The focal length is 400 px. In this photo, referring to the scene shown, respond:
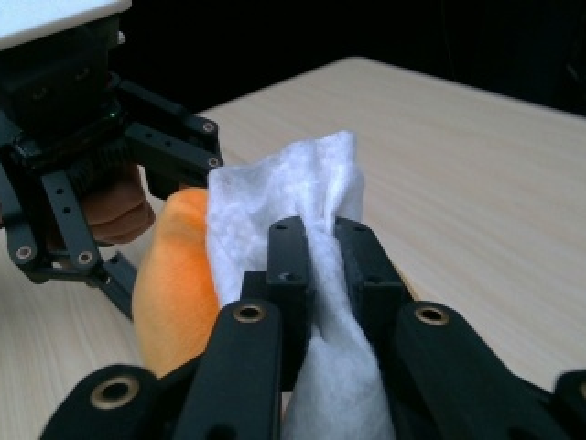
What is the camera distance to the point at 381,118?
1.592ft

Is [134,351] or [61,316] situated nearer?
[134,351]

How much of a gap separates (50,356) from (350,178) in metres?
0.254

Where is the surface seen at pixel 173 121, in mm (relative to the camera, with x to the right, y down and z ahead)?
(-60, -49, 198)

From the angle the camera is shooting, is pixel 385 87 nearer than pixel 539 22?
Yes

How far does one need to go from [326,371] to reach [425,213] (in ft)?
0.958

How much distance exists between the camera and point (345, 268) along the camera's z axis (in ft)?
0.296

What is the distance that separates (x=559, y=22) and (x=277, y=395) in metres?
1.729

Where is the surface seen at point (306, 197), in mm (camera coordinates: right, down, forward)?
(4, -7, 118)

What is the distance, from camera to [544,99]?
1.501 m

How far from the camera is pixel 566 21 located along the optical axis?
1360 mm

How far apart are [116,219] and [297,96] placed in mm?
403

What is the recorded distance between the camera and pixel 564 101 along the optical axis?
5.017 ft

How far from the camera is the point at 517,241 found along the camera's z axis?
0.307 metres

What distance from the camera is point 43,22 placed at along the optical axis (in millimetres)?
126

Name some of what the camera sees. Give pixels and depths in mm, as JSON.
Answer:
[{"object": "white tissue", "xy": [292, 197], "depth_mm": 122}]

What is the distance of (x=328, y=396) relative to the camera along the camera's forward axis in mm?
69

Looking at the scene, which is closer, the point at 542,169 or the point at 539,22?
the point at 542,169
